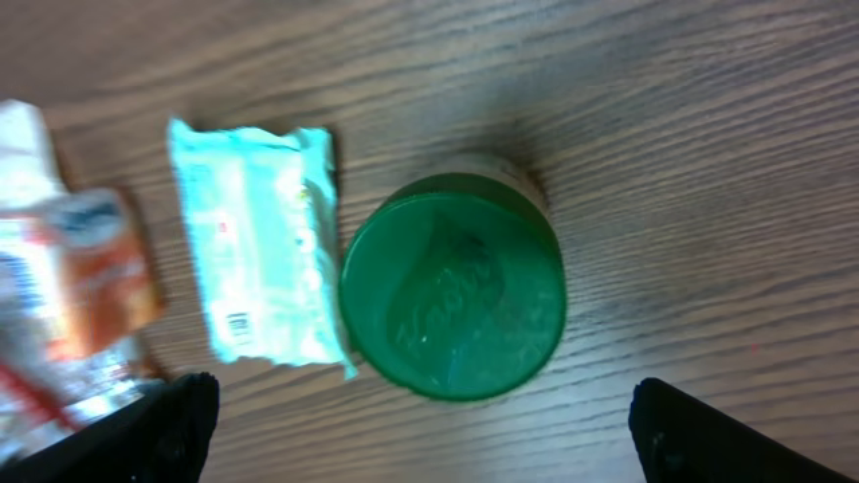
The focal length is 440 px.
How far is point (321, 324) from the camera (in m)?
0.21
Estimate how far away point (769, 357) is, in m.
0.19
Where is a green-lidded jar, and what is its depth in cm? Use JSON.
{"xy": [454, 287], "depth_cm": 11.9}
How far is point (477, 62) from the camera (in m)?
0.18
